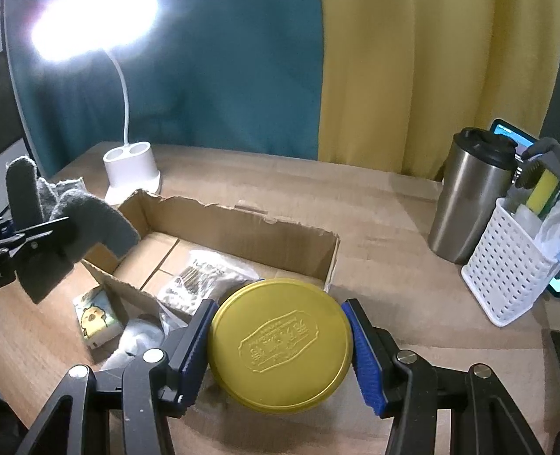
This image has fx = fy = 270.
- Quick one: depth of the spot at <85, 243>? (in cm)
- I'd estimate 16.7 centimetres.
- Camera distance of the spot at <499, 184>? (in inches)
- Roughly 8.4 inches from the viewpoint.
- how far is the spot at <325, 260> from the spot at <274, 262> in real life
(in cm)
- Straight line: 5.8 centimetres.
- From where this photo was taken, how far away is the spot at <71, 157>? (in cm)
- Roughly 56.2 centimetres from the viewpoint.
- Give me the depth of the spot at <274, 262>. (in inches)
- It's roughly 11.7 inches from the lens.
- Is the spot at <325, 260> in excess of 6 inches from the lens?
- Yes.
